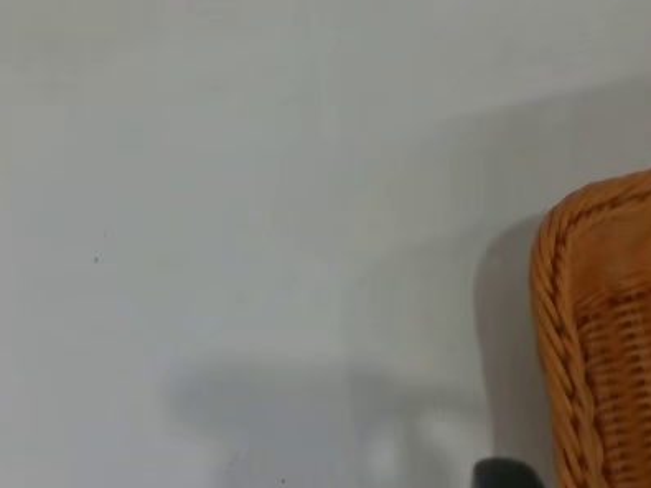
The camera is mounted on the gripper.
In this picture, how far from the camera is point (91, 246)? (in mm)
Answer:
Roughly 457 millimetres from the viewpoint.
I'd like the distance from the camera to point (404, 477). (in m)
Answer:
It's about 0.432 metres away.
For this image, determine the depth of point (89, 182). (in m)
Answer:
Depth: 0.465 metres.
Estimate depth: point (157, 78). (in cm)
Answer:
47.7 centimetres from the camera.
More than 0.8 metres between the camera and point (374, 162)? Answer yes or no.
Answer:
No.
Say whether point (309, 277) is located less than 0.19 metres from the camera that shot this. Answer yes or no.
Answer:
No.
